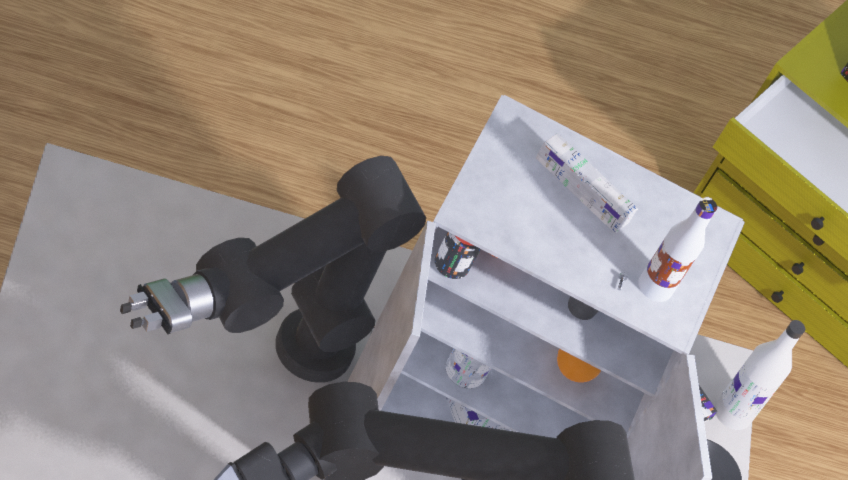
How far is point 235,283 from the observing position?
12.991 ft

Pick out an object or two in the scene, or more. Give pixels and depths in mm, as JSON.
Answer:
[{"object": "bottle", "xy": [758, 379], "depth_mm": 4382}]

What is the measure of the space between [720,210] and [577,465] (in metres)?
0.687

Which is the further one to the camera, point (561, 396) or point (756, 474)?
point (756, 474)

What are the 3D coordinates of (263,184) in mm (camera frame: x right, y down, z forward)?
(-358, -124, 5390)

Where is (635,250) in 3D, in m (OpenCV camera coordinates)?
(0.348, 0.017, 3.966)

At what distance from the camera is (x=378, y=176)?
3950 millimetres

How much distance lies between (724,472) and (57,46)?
6.286ft

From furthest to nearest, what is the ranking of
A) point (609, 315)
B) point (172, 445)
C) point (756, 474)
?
point (756, 474) → point (172, 445) → point (609, 315)

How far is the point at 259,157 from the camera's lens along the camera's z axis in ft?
17.817

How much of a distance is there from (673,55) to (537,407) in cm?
194.7

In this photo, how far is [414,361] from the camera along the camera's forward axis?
4215mm

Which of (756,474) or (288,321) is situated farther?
(756,474)

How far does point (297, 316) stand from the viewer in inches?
170.60

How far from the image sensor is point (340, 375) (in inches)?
170.05

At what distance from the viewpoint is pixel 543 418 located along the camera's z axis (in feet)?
13.857

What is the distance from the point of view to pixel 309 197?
17.737 feet

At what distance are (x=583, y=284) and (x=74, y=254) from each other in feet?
3.211
